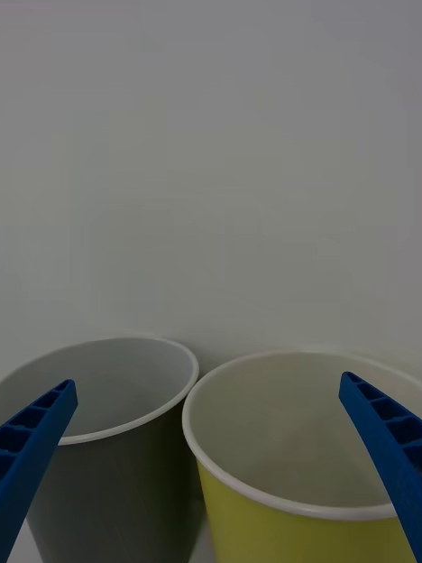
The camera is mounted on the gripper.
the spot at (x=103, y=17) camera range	36 centimeters.
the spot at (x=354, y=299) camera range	34 centimeters.
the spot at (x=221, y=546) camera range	27 centimeters.
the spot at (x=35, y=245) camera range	46 centimeters.
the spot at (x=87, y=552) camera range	31 centimeters.
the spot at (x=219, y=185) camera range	36 centimeters.
